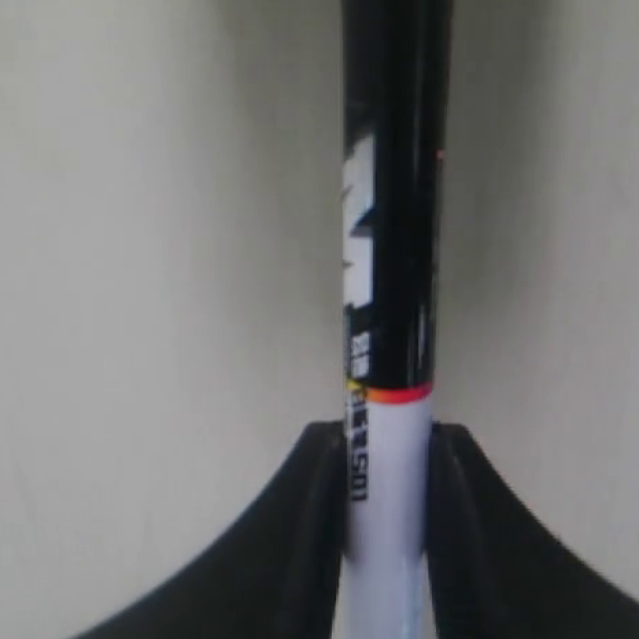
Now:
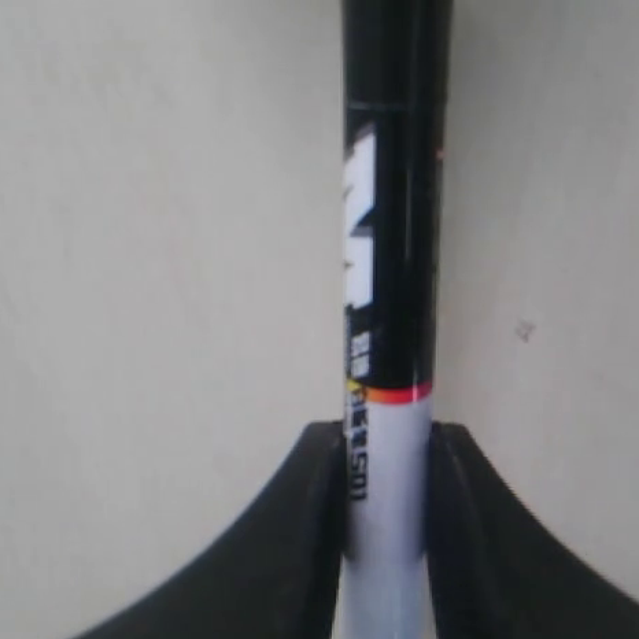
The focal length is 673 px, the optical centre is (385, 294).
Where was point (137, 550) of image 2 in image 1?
out of view
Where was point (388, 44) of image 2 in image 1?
moved
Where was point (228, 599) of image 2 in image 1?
on the gripper
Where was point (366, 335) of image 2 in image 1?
moved
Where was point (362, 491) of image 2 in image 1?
moved
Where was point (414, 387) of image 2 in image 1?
moved
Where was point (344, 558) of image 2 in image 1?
moved
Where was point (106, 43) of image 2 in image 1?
out of view
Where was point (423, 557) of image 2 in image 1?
moved
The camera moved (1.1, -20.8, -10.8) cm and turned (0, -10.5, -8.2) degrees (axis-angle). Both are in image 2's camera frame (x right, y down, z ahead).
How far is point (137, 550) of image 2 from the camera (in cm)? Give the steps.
In image 1: out of view, so can't triangulate
Depth by eye ≈ 20.6 cm
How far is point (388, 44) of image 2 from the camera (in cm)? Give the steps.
In image 1: it moved, so can't triangulate
Depth by eye ≈ 8.0 cm
